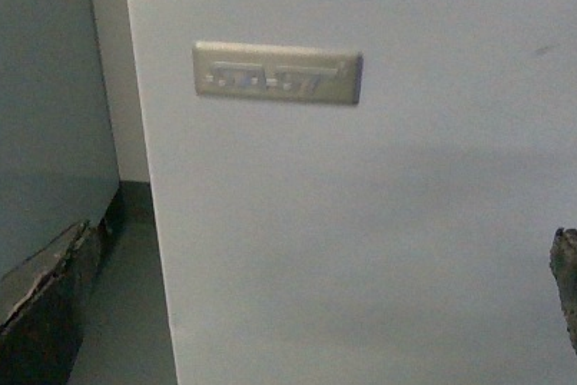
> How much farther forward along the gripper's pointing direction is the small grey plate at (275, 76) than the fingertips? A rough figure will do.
About 6 in.
